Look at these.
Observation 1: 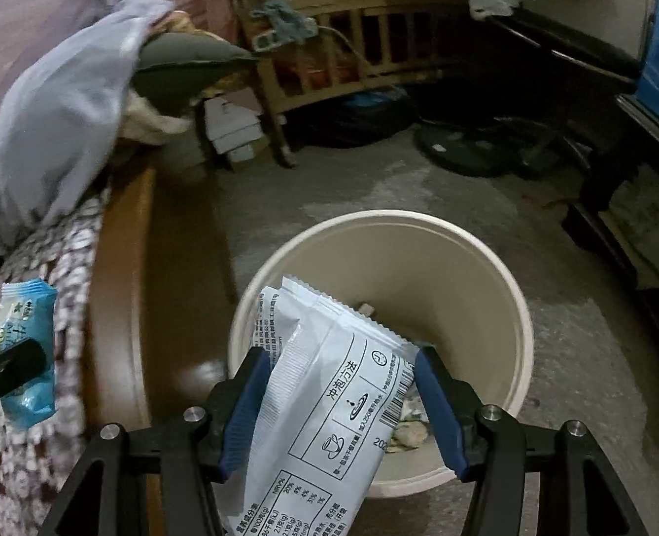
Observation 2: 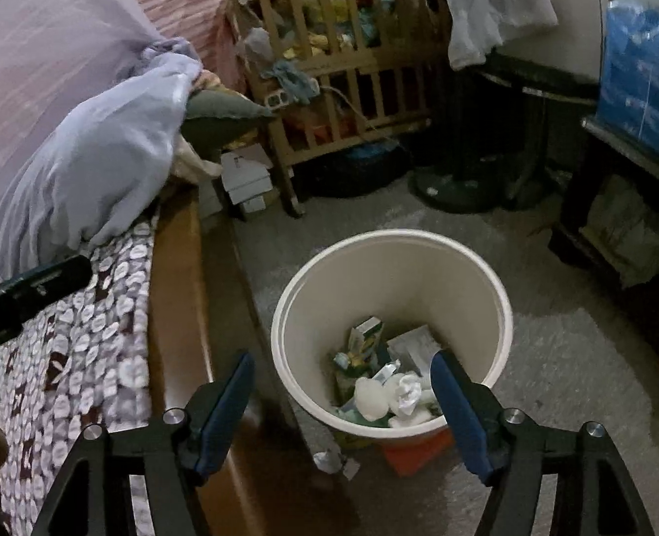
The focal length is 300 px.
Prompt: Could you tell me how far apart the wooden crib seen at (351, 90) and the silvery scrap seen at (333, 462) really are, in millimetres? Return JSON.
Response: {"value_mm": 1034}

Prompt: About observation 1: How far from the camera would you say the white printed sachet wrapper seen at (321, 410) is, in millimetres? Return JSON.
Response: {"value_mm": 108}

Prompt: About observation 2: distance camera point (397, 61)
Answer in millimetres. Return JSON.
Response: {"value_mm": 848}

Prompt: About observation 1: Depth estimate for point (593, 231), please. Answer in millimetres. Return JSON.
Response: {"value_mm": 559}

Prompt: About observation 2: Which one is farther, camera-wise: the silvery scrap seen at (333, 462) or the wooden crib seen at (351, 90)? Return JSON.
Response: {"value": "wooden crib"}

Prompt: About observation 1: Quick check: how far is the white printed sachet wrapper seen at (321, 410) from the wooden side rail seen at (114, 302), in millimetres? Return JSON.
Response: {"value_mm": 204}

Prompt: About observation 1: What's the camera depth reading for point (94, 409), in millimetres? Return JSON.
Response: {"value_mm": 152}

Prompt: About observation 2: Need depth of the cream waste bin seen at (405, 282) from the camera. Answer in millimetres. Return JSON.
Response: {"value_mm": 447}

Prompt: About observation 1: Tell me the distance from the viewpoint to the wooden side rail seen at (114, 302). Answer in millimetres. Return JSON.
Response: {"value_mm": 206}

